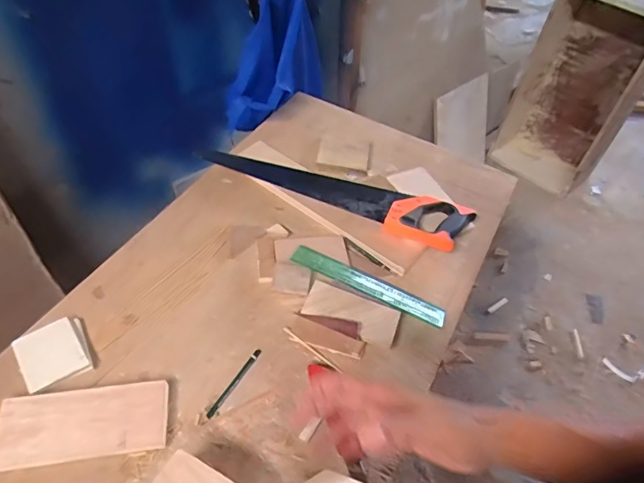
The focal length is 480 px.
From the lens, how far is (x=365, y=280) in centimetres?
75.1

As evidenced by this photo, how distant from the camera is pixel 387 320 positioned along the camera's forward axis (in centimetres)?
71.0

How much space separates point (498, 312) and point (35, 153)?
4.808 ft

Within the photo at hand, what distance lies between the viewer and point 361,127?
1018 mm

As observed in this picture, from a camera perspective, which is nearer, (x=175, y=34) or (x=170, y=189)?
(x=175, y=34)

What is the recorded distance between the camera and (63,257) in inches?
40.56

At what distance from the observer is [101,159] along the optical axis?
1.025 meters

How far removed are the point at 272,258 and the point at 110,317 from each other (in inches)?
9.98

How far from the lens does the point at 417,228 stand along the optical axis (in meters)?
0.810

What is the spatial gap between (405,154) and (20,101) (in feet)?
2.396

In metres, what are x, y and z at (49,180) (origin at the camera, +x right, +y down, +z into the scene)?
(-0.541, -0.122, 0.949)

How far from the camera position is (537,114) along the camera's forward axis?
2.186 meters

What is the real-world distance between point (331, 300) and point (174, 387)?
24.8cm

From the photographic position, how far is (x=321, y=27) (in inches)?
47.98

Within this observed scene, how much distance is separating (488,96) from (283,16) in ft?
4.220

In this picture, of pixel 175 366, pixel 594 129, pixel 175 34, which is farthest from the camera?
pixel 594 129

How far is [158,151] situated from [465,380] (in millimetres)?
1125

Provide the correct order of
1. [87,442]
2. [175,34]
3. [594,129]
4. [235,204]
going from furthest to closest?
1. [594,129]
2. [175,34]
3. [235,204]
4. [87,442]

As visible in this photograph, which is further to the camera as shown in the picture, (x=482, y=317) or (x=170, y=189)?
(x=482, y=317)

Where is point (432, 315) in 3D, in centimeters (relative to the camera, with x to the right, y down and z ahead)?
(17.0, 11.4, 73.2)

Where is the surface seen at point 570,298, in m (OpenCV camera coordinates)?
(0.910, 0.210, 1.750)

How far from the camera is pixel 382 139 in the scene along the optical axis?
3.323 ft

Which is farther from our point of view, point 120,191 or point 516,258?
point 516,258
